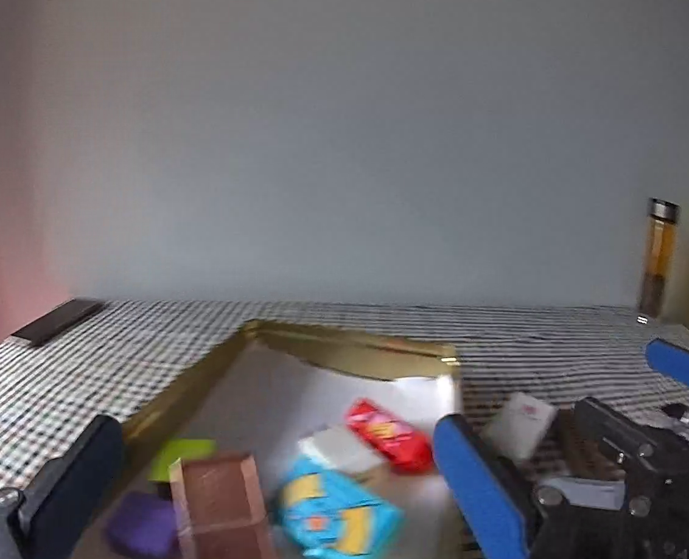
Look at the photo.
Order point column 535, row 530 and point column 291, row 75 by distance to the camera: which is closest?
point column 535, row 530
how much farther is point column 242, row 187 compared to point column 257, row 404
0.219 metres
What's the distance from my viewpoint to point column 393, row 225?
0.519 metres
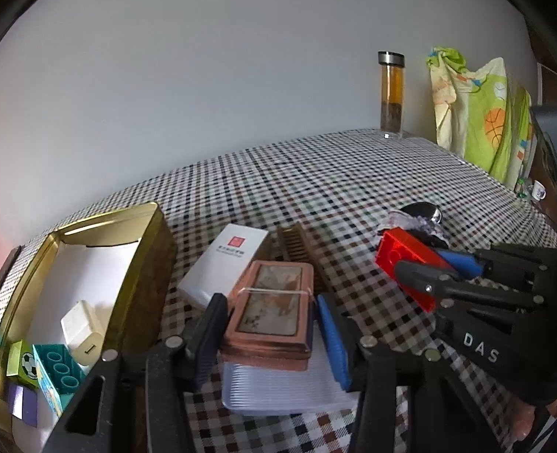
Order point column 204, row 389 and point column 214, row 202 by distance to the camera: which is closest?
point column 204, row 389
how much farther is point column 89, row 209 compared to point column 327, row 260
0.137 metres
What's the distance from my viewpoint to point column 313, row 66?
0.377 metres
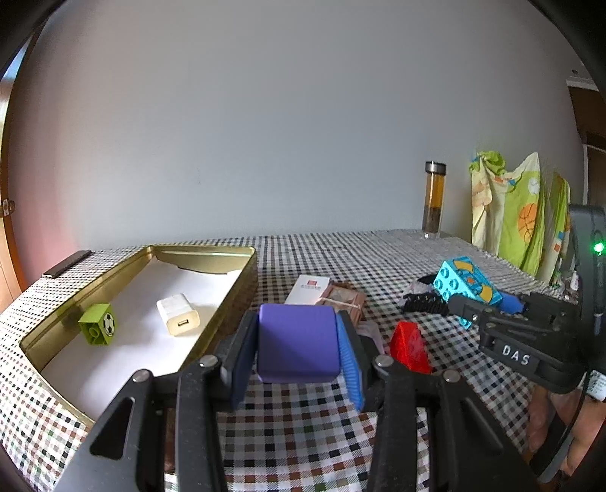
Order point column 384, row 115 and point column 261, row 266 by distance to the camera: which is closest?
point column 261, row 266
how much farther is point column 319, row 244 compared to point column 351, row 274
0.135 metres
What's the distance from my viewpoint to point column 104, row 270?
0.349 metres
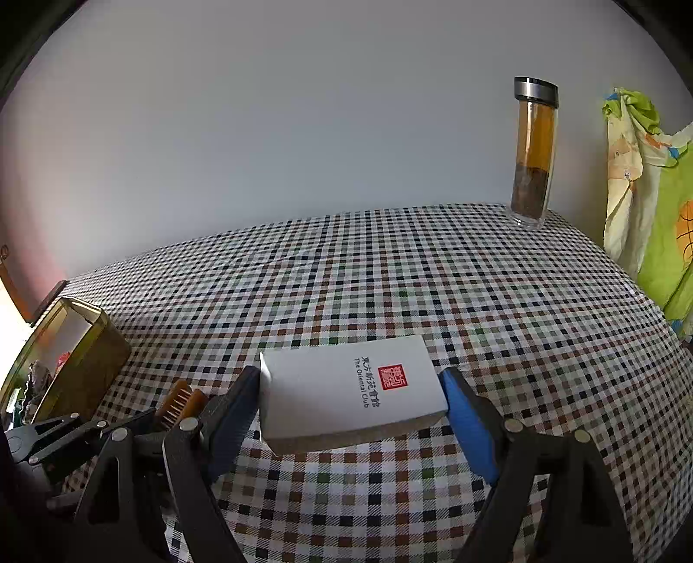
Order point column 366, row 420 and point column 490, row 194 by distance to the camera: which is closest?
point column 366, row 420
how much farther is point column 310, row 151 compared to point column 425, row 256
0.052 metres
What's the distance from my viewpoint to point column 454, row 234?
0.296 metres
